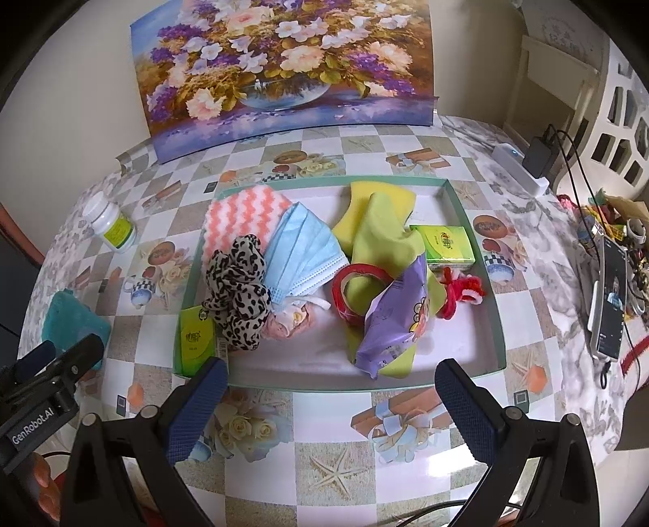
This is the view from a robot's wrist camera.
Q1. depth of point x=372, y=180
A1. 27.6cm

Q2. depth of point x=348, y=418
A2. 18.5cm

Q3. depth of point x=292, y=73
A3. 32.0cm

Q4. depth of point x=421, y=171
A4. 31.9cm

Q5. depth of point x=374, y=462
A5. 16.5cm

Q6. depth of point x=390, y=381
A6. 19.5cm

